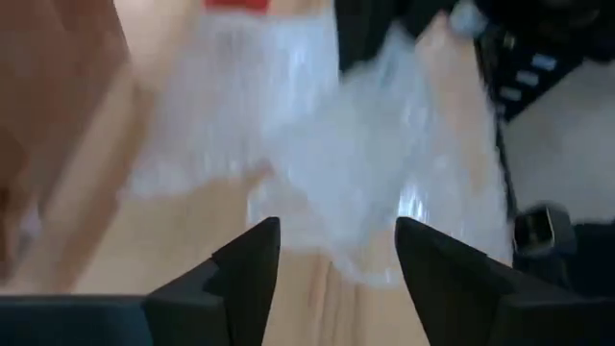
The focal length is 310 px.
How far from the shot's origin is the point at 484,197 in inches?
14.67

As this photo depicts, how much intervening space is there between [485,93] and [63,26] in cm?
52.7

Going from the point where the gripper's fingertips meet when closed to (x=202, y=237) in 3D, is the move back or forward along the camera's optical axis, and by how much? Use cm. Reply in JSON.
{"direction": "forward", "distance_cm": 16.4}

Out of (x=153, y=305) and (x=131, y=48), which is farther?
(x=131, y=48)

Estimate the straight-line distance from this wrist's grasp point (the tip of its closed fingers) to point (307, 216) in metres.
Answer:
0.199

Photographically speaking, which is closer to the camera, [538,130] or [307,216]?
[307,216]

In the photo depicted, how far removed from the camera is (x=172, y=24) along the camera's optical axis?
403 mm

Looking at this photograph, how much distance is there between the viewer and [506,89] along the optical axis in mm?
666

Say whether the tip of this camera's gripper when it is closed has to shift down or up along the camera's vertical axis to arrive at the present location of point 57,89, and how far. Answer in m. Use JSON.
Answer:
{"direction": "up", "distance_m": 0.088}

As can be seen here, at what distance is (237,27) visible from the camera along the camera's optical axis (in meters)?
0.428

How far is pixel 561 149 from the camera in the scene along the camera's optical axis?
1620 mm

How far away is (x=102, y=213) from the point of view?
26.5 cm

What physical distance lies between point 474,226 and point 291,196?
20.8 cm

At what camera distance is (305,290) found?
27.0 cm

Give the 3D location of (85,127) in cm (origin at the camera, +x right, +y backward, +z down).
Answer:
(-21.5, -29.5, -4.6)

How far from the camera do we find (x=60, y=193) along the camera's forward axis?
265mm

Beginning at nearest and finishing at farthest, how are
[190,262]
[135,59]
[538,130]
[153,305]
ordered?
[153,305] < [190,262] < [135,59] < [538,130]

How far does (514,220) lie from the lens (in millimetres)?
341

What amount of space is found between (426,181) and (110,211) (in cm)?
32.5

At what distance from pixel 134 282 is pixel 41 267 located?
6.8 centimetres

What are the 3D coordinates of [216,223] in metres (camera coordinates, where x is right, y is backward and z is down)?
(-0.085, -0.283, 0.043)

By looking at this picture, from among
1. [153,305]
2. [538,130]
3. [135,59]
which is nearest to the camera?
[153,305]

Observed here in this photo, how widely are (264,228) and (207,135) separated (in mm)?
260

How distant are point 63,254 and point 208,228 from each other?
0.360 feet

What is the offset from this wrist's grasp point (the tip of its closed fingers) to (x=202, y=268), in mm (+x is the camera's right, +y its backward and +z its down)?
(-34, 42, 1)

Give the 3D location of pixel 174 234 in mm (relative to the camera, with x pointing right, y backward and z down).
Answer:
(-118, -269, 51)

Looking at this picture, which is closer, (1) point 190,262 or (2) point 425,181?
(1) point 190,262
